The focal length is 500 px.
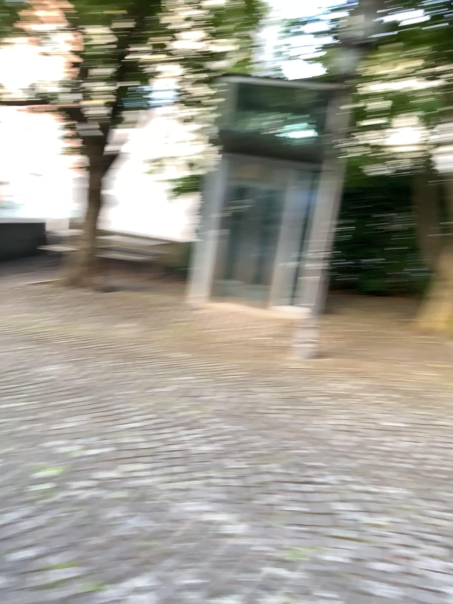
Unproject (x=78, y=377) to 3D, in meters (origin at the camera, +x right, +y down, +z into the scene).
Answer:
(-1.18, 0.65, 3.98)

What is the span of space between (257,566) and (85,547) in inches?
25.9

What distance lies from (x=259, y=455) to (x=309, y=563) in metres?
0.91

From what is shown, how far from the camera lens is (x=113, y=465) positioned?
257 centimetres

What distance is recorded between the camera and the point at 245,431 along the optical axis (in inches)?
123

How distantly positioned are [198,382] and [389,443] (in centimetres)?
161

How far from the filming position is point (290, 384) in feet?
13.8

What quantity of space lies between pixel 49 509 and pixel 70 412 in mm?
1148

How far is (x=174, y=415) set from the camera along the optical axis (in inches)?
131

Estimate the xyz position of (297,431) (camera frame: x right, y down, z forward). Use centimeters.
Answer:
(46, 87, 320)

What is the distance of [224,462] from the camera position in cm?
268

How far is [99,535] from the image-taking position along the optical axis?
198cm

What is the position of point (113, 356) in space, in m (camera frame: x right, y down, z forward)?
(-1.05, 0.57, 4.66)

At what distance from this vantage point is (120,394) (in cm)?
368

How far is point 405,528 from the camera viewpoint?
2.18m

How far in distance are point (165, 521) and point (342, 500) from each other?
2.81ft

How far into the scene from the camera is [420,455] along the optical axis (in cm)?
297
